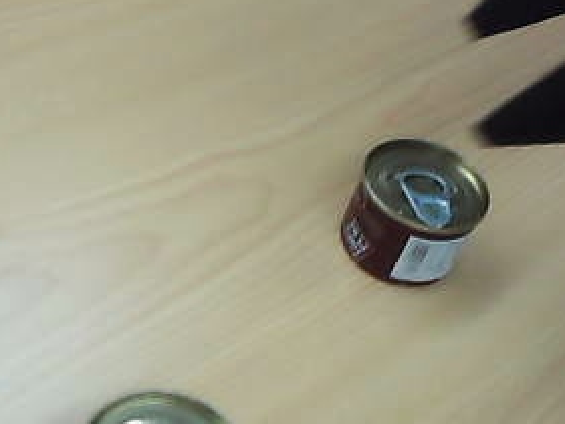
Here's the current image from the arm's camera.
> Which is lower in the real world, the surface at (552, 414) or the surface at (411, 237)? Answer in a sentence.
The one that's lower is the surface at (552, 414).
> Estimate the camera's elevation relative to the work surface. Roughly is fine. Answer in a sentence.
The lens's height over the work surface is 29 cm.
